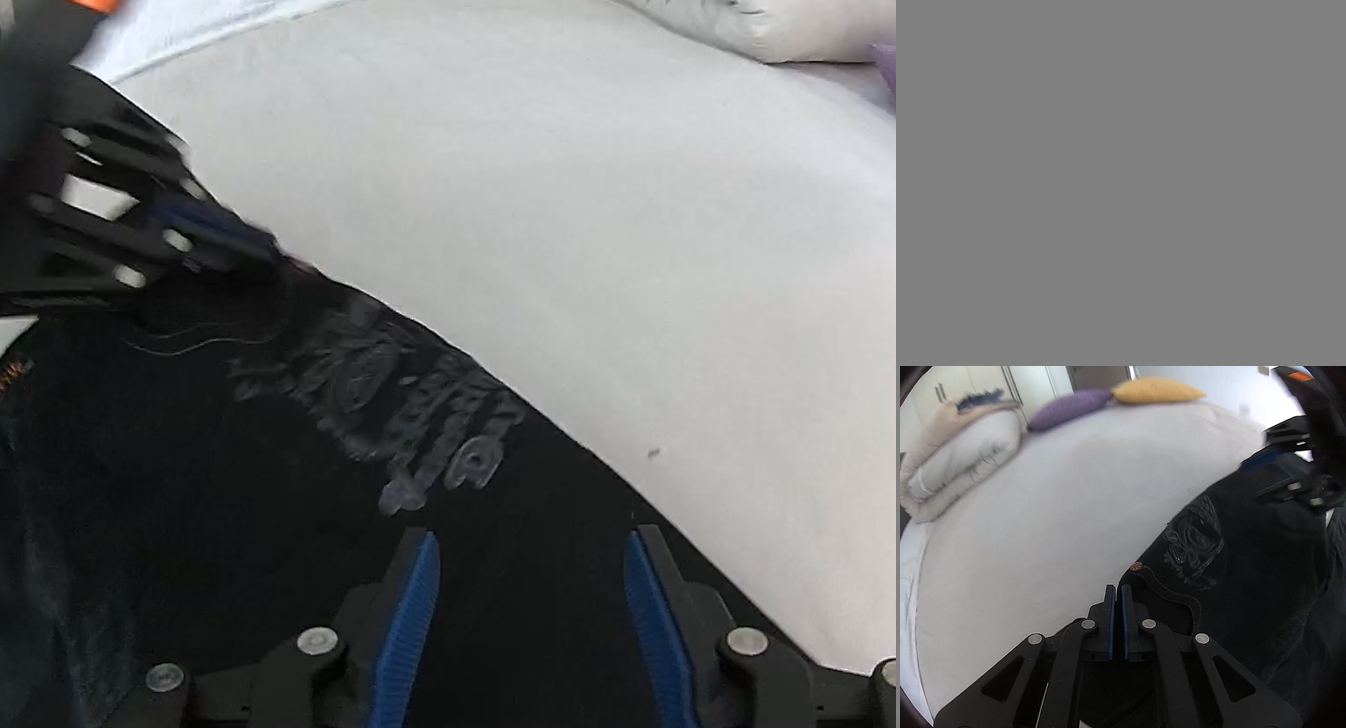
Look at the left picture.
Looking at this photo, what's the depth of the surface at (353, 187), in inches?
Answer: about 14 inches
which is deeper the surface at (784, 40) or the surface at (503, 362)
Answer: the surface at (784, 40)
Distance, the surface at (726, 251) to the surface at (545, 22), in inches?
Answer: about 18 inches
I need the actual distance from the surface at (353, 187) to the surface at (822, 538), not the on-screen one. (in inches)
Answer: about 14 inches
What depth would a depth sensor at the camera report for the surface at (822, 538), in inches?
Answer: about 8 inches
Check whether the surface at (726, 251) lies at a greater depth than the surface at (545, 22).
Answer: no
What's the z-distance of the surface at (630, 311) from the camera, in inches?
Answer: about 11 inches
